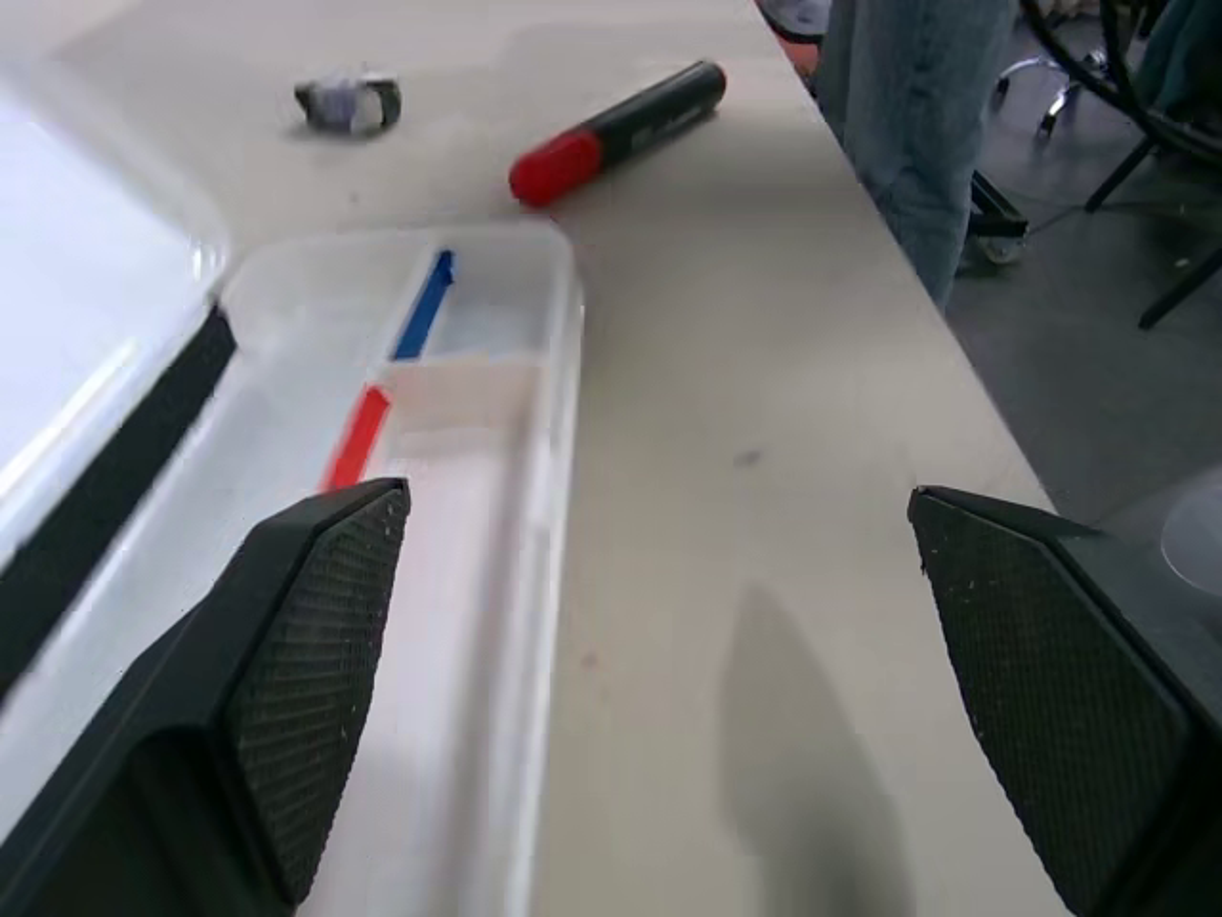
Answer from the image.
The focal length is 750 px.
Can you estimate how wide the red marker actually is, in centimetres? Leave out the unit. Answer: 1.7
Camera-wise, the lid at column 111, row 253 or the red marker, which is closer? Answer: lid
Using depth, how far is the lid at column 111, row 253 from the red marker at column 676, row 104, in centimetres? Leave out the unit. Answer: 19.8
